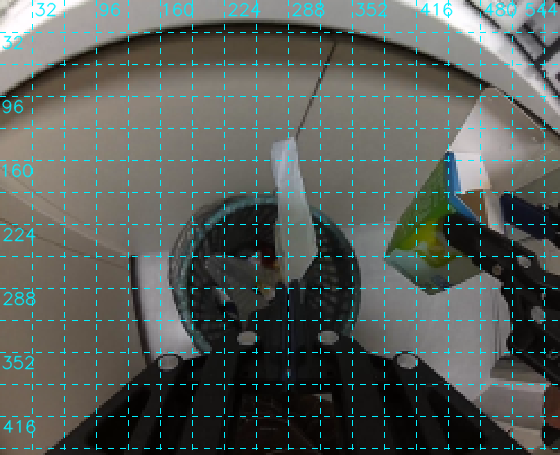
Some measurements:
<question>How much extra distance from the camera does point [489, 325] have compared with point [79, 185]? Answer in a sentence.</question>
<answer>I'd say 69.7 cm.</answer>
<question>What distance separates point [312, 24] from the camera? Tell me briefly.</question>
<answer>Around 12.4 cm.</answer>
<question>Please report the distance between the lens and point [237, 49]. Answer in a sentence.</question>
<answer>It's roughly 15.5 cm from the lens.</answer>
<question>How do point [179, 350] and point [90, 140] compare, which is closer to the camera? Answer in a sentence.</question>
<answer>Point [90, 140] is closer to the camera.</answer>
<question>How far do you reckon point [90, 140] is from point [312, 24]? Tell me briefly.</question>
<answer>Roughly 23.5 cm.</answer>
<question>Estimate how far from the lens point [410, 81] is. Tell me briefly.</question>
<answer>20.2 cm, roughly.</answer>
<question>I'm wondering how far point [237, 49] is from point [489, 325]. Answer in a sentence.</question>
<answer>It's about 160.4 cm.</answer>
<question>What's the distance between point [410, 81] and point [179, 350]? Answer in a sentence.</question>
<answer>The distance is about 92.1 cm.</answer>
